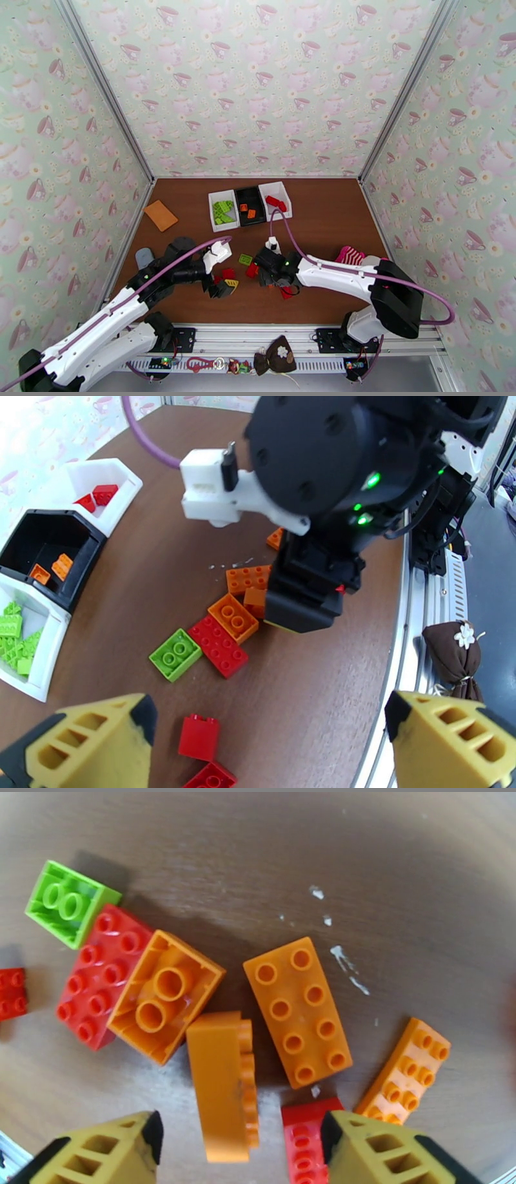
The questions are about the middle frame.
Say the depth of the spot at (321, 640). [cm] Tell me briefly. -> In camera coordinates, the spot at (321, 640) has a depth of 29.9 centimeters.
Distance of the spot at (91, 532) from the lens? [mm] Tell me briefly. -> Measured from the camera, the spot at (91, 532) is 305 millimeters away.
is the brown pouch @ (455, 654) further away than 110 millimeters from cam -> Yes.
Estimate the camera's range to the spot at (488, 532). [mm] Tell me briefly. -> The spot at (488, 532) has a depth from the camera of 434 millimeters.
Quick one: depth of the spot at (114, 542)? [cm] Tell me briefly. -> The range from the camera to the spot at (114, 542) is 35.9 centimeters.
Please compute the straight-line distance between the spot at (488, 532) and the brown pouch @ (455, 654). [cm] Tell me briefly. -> Measured in 3D, the distance from the spot at (488, 532) to the brown pouch @ (455, 654) is 40.1 centimeters.
